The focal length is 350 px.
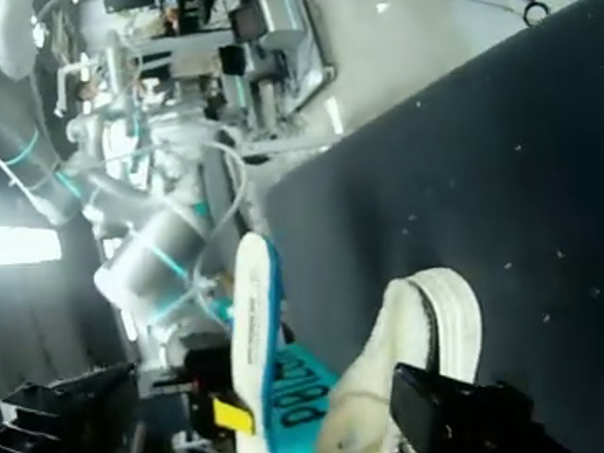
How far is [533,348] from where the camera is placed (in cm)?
18.7

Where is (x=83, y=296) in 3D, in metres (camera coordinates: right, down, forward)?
(-3.374, 1.065, 4.600)

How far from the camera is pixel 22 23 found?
1.020ft

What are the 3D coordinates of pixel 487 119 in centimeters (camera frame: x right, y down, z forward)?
(12.2, -7.0, 19.9)

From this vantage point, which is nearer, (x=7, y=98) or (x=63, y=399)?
(x=63, y=399)

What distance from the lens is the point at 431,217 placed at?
280mm

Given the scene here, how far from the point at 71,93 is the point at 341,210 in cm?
204.3

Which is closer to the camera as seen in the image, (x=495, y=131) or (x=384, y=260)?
(x=495, y=131)

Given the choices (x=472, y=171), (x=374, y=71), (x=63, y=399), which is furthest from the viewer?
(x=374, y=71)

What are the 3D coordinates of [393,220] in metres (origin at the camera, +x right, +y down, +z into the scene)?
(0.089, -0.006, 0.336)

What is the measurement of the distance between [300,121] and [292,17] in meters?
0.77

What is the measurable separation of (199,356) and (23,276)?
4223 mm

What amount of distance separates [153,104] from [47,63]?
83.03 inches

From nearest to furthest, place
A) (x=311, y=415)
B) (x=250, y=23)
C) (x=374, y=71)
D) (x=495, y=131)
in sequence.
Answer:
1. (x=495, y=131)
2. (x=311, y=415)
3. (x=374, y=71)
4. (x=250, y=23)

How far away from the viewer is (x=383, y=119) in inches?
12.31

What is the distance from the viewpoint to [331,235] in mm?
490

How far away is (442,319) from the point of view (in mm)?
233

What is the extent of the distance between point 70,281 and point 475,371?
215.28 inches

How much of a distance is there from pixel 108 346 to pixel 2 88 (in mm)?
5933

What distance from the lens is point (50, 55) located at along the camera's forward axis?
3567 mm

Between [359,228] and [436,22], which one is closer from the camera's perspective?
[359,228]

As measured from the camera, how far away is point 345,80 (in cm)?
166.0

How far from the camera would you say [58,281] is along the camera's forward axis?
3978 mm
